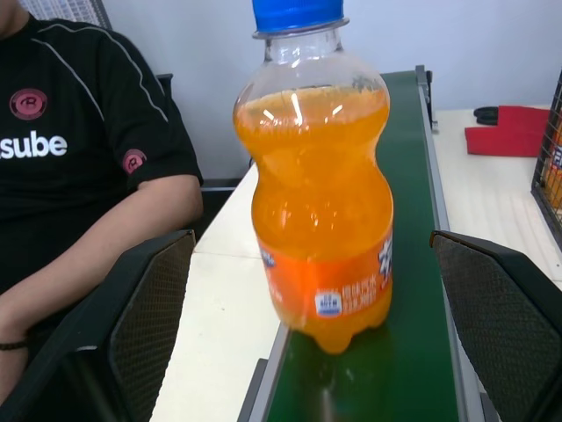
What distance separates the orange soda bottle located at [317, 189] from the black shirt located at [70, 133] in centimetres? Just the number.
55.2
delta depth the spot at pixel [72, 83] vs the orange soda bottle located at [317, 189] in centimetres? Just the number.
40.7
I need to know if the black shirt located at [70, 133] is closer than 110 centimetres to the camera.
Yes.
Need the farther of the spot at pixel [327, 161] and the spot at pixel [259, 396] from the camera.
spot at pixel [259, 396]
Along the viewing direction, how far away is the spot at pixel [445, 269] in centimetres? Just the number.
9.7
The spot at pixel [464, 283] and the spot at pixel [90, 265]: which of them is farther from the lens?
spot at pixel [90, 265]
